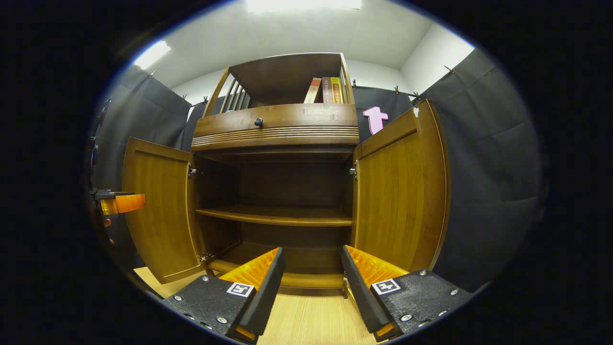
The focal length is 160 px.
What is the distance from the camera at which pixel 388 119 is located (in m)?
0.933

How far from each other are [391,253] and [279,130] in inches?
16.47

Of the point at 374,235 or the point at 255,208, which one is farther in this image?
the point at 255,208

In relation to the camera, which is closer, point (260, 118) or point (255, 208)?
point (260, 118)

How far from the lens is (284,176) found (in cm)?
82.5

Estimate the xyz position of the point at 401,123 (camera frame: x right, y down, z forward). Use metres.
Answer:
(0.134, -0.085, 0.179)

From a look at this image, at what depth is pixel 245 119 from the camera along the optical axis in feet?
1.398

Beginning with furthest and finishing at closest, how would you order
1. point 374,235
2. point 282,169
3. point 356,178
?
point 282,169
point 356,178
point 374,235

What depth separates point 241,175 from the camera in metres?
0.841

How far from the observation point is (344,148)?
16.33 inches

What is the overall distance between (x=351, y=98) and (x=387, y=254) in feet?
1.674

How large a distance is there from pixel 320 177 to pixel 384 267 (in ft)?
2.372

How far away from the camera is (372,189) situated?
11.78 inches

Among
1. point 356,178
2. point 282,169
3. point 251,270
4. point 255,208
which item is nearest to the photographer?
point 251,270

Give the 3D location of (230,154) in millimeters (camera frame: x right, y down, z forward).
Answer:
(-251, -79, 446)

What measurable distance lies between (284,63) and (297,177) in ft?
2.351

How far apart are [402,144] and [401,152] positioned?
1.3 cm

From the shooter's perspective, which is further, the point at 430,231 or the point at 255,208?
the point at 255,208

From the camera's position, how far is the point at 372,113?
94.0cm

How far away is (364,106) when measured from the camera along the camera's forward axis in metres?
0.970

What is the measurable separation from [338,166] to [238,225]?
0.696 metres

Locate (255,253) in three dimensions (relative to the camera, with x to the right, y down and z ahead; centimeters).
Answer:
(-27.6, 45.8, 67.1)

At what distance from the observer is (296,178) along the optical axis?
0.818 m
